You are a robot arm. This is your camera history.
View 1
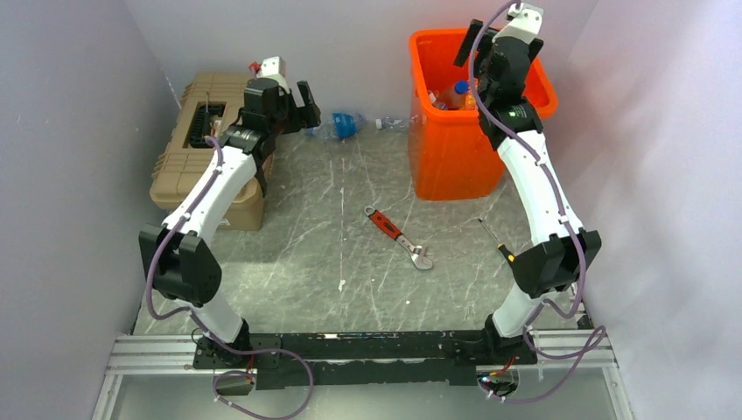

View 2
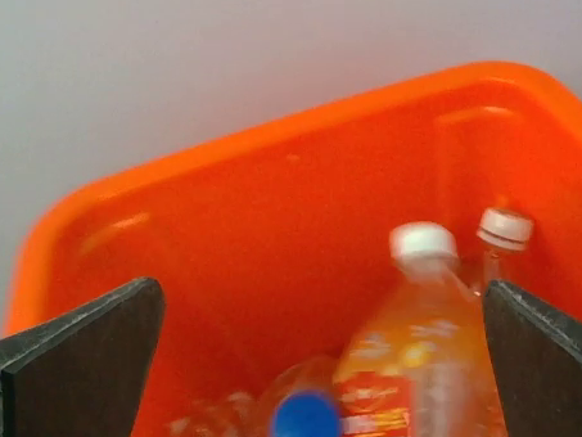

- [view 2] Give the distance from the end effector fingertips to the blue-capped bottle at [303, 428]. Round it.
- About 5in.
